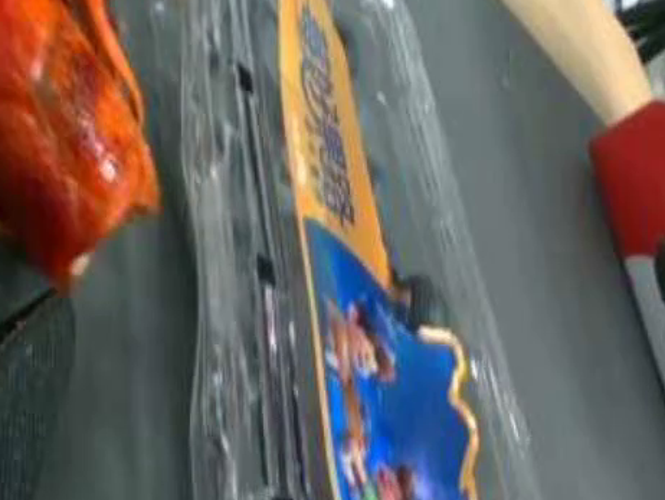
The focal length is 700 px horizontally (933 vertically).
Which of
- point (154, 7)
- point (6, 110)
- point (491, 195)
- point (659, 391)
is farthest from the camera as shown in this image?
point (659, 391)

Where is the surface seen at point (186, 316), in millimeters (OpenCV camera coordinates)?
(-33, 11, 155)

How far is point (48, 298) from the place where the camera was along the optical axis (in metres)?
0.11

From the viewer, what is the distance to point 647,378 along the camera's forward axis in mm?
409

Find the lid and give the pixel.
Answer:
[362, 304]

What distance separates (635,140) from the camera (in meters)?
0.46

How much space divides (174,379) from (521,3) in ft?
1.40

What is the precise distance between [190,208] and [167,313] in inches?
0.95

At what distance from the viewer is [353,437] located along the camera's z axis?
14.8 centimetres

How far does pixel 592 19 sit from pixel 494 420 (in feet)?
1.87

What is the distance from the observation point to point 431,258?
0.817 feet

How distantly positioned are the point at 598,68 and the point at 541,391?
16.70 inches

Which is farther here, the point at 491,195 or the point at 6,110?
the point at 491,195

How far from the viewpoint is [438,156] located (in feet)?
0.95

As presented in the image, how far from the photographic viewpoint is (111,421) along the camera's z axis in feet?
0.43

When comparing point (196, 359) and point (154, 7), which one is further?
point (154, 7)

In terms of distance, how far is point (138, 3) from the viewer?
0.586 ft

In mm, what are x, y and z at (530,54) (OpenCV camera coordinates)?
(133, -99, 474)
